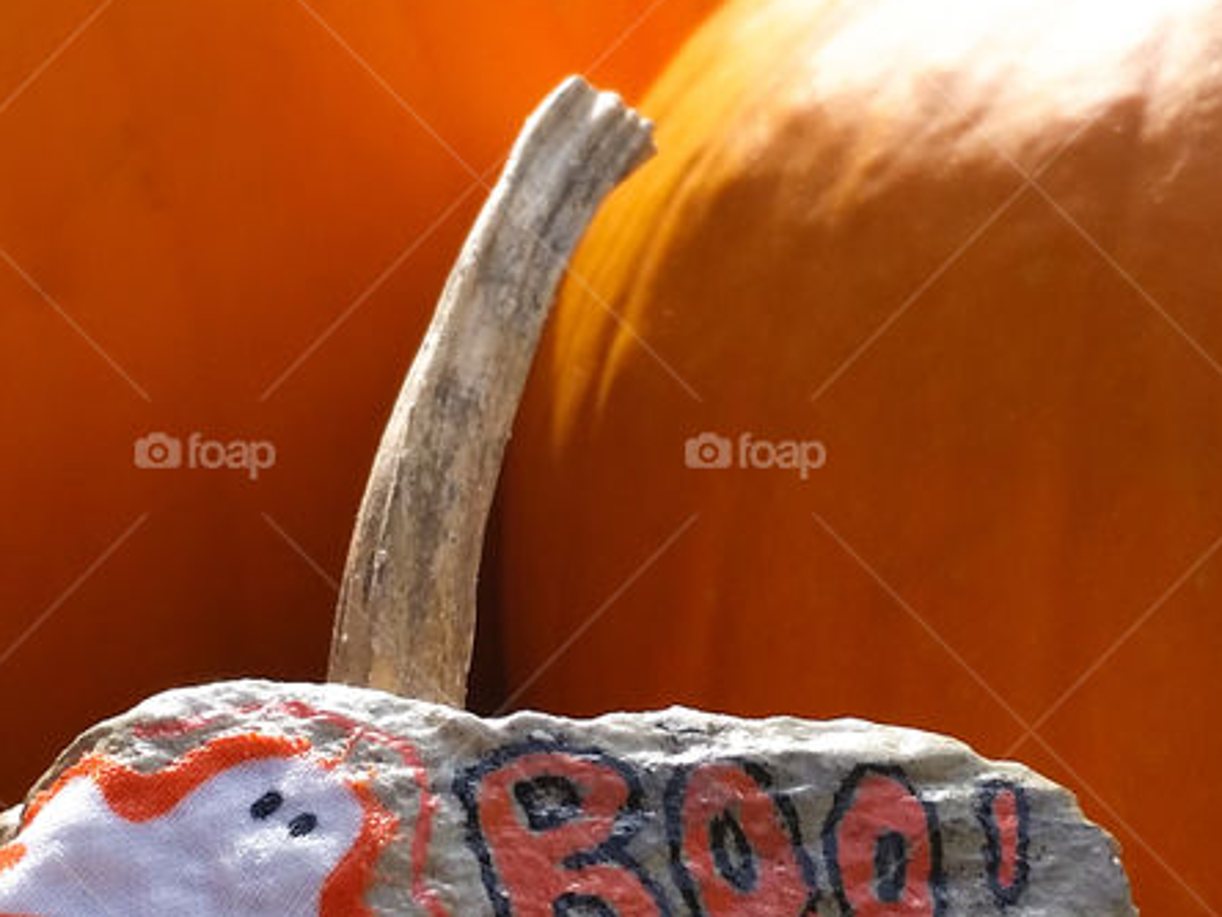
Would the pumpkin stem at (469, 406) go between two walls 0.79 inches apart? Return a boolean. True
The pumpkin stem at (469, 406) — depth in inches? 16.5
